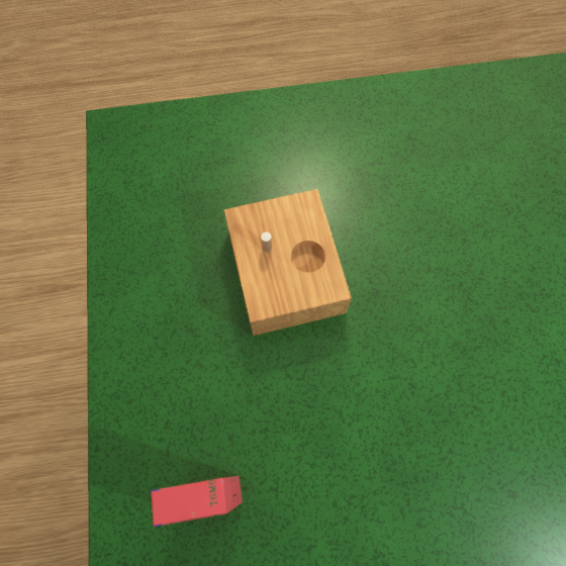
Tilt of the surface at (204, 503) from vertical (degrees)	90
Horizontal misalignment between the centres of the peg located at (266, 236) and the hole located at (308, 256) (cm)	4
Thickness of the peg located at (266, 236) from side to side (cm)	1
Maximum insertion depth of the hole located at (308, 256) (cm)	1
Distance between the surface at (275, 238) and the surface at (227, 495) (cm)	23
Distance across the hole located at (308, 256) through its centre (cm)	3
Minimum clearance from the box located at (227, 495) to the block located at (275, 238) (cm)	13
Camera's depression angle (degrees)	70
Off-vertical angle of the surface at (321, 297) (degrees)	90
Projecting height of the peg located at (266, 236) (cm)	2
